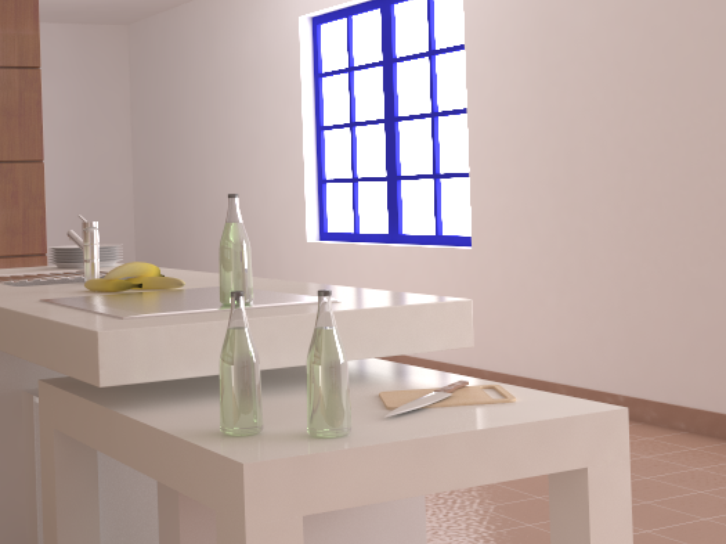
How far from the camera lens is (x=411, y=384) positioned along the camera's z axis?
2.47 metres

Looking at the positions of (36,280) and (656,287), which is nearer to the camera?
(36,280)

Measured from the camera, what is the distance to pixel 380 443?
1.91 metres

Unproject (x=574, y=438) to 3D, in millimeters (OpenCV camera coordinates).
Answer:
(350, 275, 2114)

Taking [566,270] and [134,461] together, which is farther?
[566,270]

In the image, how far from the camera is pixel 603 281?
556 cm

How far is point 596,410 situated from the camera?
2.15 meters

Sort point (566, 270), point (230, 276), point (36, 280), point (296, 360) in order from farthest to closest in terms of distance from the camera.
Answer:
point (566, 270) > point (36, 280) > point (230, 276) > point (296, 360)

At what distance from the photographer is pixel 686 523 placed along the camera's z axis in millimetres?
3839

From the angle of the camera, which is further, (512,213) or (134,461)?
(512,213)

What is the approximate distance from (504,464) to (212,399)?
60 cm

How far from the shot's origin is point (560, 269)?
5.80 m

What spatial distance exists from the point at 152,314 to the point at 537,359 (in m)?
3.81

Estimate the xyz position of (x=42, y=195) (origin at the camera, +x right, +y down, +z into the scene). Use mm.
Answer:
(-1370, -322, 5139)

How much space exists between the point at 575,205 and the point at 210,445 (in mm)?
3986

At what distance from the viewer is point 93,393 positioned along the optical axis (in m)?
2.43

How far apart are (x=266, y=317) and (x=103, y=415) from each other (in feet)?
1.17

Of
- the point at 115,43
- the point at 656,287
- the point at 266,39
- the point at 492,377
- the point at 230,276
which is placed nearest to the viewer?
the point at 230,276

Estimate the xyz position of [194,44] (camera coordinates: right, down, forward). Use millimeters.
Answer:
(-1268, -1708, 9090)

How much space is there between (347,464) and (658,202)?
11.9ft

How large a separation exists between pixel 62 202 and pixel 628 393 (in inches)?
232

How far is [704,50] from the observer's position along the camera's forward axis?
196 inches

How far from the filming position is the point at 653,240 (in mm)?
5291
